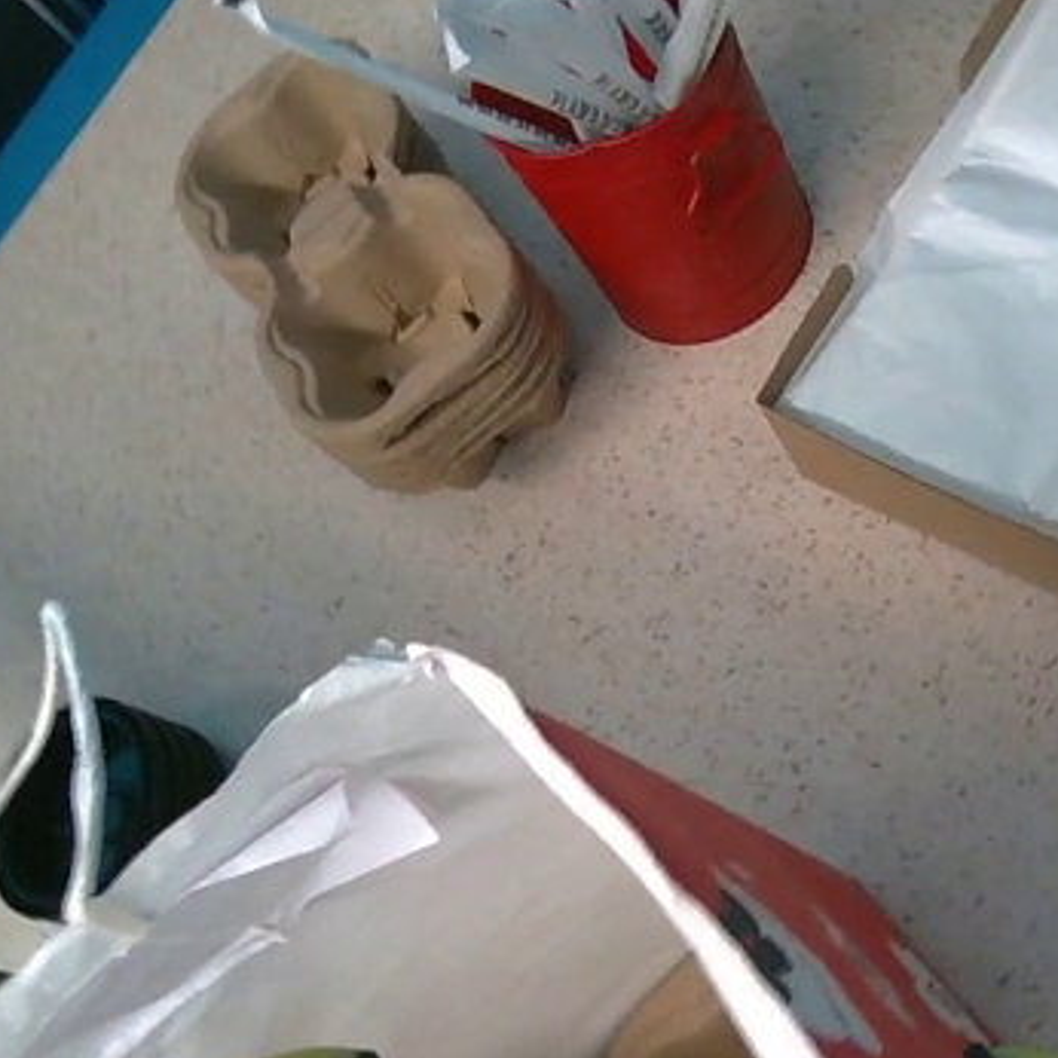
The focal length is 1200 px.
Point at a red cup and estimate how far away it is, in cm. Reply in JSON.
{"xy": [683, 215], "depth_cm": 42.3}
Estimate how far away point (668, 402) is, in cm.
49.0
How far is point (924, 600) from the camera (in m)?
0.42
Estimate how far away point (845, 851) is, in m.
0.40
